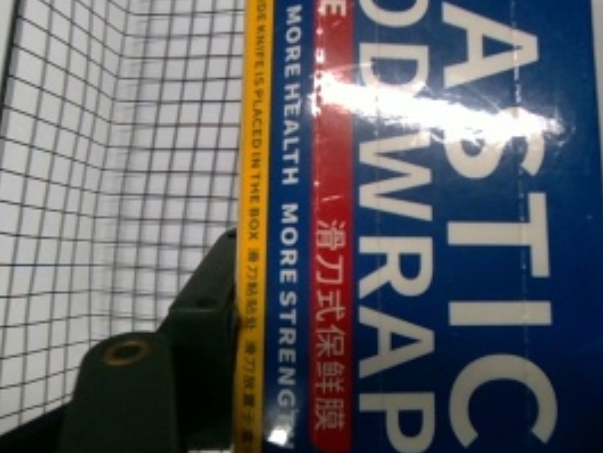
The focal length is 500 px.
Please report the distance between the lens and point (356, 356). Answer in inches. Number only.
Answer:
2.8
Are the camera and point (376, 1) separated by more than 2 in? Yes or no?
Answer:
Yes
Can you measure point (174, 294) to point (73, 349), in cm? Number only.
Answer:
6.5
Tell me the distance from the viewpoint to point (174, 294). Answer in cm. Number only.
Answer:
26.6
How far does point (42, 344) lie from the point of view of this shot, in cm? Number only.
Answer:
28.7
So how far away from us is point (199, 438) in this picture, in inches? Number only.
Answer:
3.0
